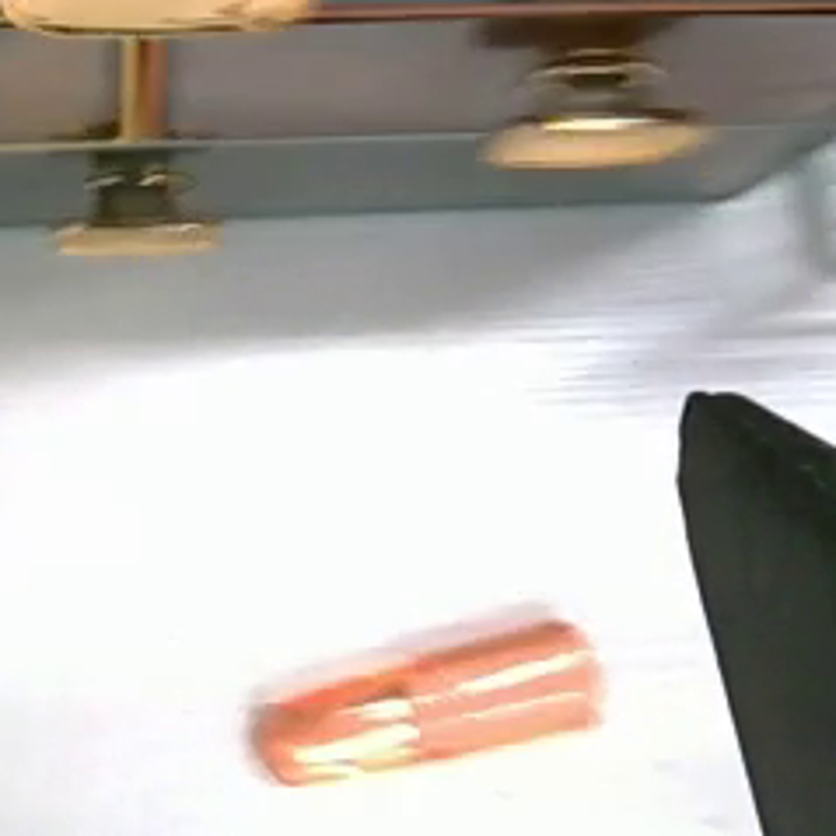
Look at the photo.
Judging from the image, the orange marker is about 8.7 cm long.
For the orange marker, the width is 2.5 cm.
